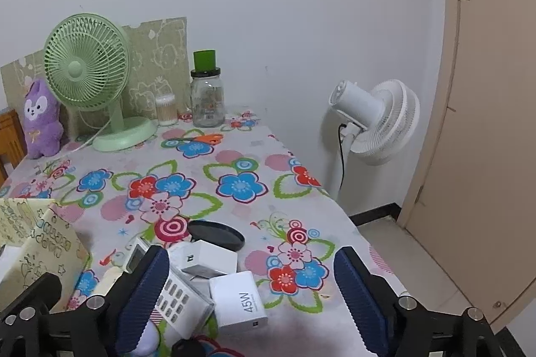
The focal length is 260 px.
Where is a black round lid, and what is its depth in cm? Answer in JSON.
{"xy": [216, 234], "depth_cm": 30.3}
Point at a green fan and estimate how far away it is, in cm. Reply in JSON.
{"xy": [85, 52], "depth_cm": 38.0}
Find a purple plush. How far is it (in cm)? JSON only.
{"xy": [43, 129], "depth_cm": 51.1}
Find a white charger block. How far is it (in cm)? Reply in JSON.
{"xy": [240, 309], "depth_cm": 21.5}
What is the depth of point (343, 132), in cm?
75.1
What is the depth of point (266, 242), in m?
0.32
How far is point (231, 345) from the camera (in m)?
0.21
